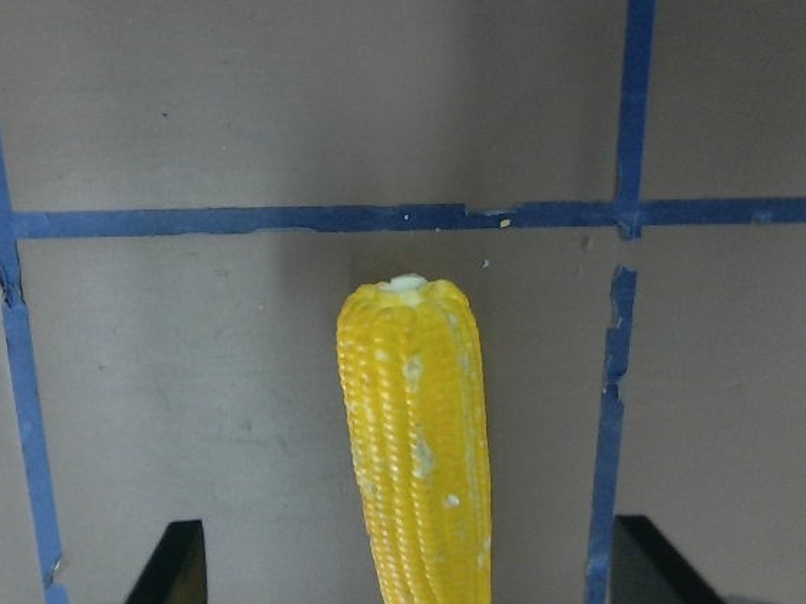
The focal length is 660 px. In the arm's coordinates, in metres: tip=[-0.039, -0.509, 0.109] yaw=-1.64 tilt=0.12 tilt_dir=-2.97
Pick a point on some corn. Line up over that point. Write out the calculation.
Corn: at (409, 346)
Where the gripper would land: (382, 416)
Gap right in the picture ≈ 0.009 m
Gap up in the picture ≈ 0.026 m
Picture right, in the arm's axes = (cos(yaw), sin(yaw)) = (cos(-1.64), sin(-1.64)) = (-0.069, -0.998)
Picture up, in the arm's axes = (-sin(yaw), cos(yaw)) = (0.998, -0.069)
Move = gap right × picture right + gap up × picture up = 0.009 × (-0.069, -0.998) + 0.026 × (0.998, -0.069) = (0.025, -0.011) m
Target = tip + move = (-0.039, -0.509) + (0.025, -0.011) = (-0.014, -0.520) m
Distance to move = √(0.025² + (-0.011)²) = 0.027 m
Lined up before the move (within 0.02 m)? 0.027 ≥ 0.02, so no
